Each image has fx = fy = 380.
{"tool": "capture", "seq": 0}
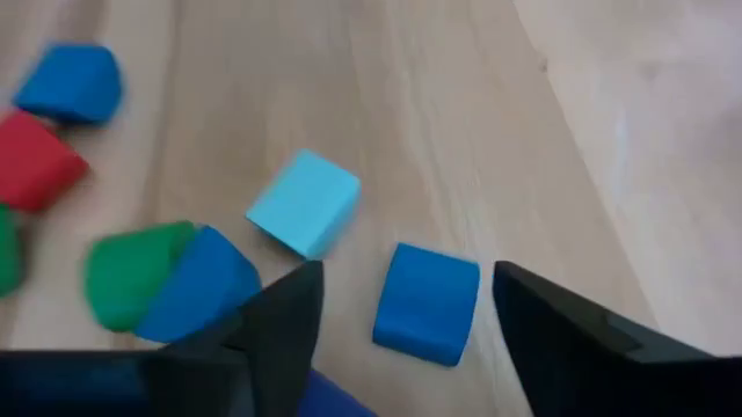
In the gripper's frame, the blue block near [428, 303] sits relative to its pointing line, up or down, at 2 centimetres down.
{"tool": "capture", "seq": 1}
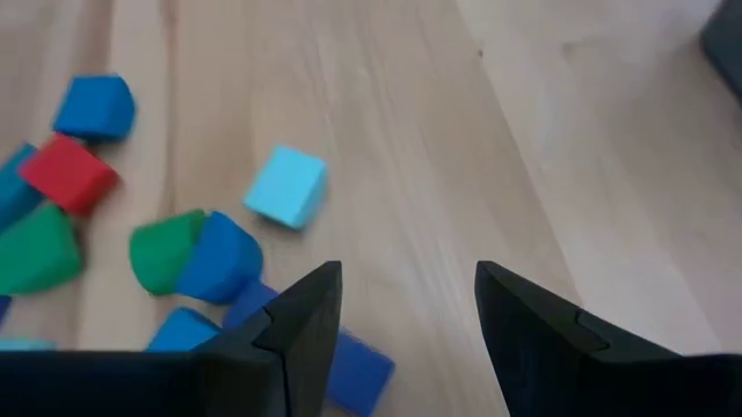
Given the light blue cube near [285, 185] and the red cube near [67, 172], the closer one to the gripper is the light blue cube.
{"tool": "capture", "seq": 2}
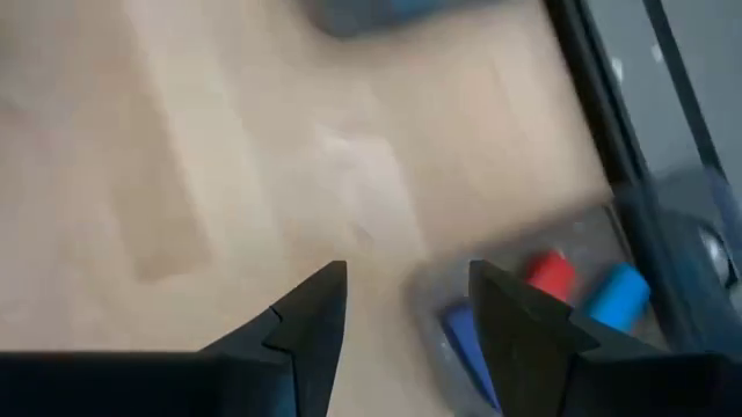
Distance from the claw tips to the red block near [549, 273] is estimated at 19 centimetres.
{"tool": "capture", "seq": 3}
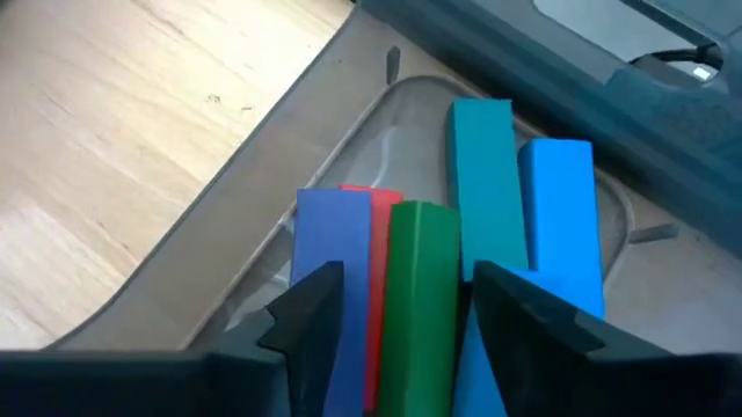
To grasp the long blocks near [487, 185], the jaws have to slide right.
